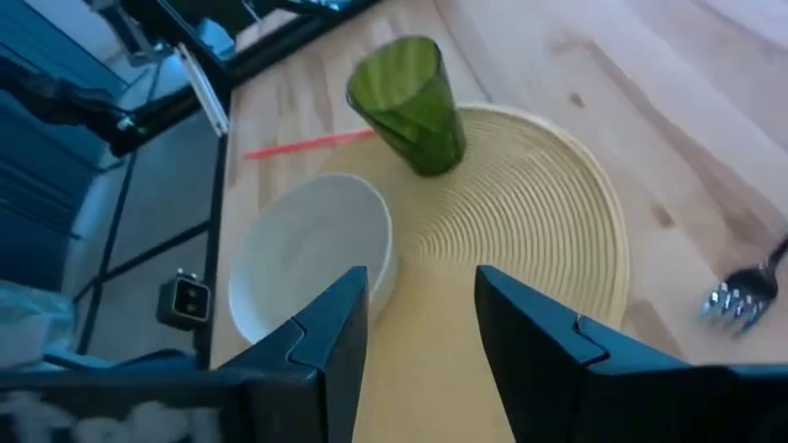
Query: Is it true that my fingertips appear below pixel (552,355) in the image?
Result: No.
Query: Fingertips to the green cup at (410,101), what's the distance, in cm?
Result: About 23.6 cm.
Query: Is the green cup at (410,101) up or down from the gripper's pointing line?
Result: Up.
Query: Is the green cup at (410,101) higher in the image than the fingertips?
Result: Yes.
